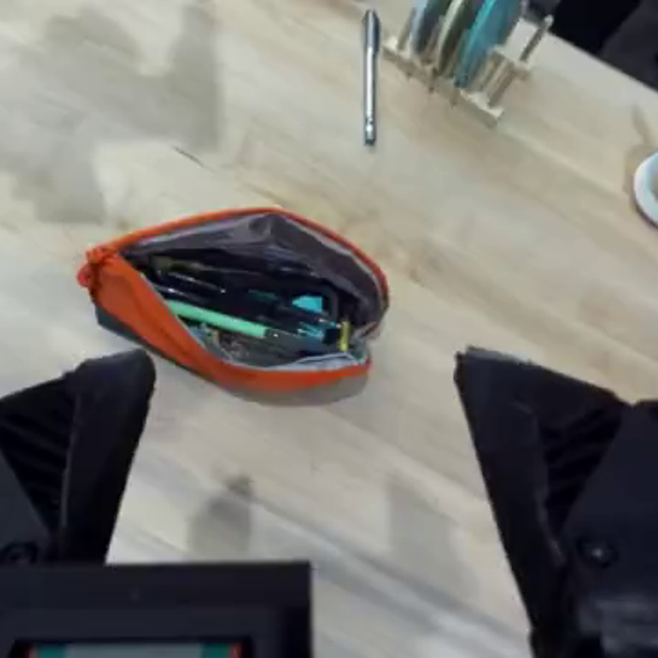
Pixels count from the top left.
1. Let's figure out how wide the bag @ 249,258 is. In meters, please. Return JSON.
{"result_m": 0.132}
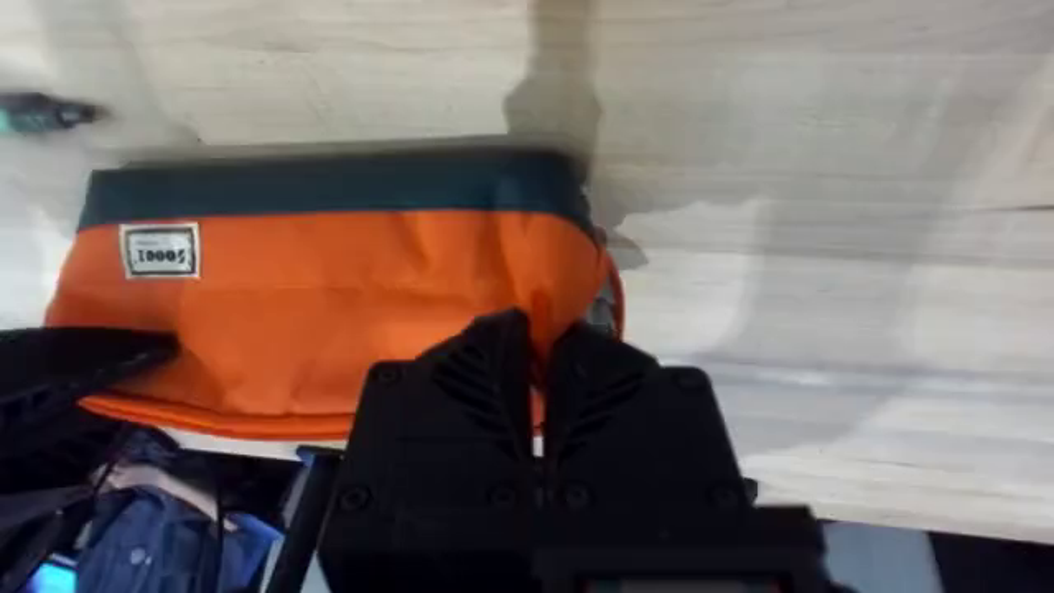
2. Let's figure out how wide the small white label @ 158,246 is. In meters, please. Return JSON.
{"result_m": 0.020}
